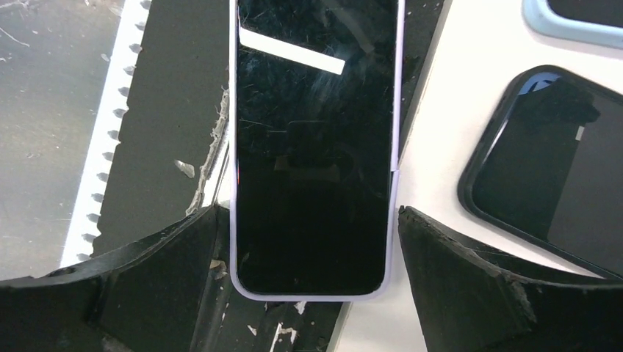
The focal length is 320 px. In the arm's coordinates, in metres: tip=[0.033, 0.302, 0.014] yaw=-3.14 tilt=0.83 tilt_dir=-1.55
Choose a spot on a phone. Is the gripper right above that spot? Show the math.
Phone: at (541, 181)
Where the gripper would land: (306, 212)
Offset right in the image ≈ 0.107 m
Offset up in the image ≈ 0.015 m
Image right, in the arm's axes = (cos(yaw), sin(yaw)) = (cos(-3.14), sin(-3.14)) = (-1.000, -0.002)
Image up, in the arm's axes = (-sin(yaw), cos(yaw)) = (0.002, -1.000)
Move = offset right × image right + offset up × image up = 0.107 × (-1.000, -0.002) + 0.015 × (0.002, -1.000) = (-0.107, -0.015) m
Goal = tip + move = (0.033, 0.302) + (-0.107, -0.015) = (-0.074, 0.287) m
Length of the move = √((-0.107)² + (-0.015)²) = 0.108 m
Lined up (within 0.02 m)? 0.108 ≥ 0.02, so no
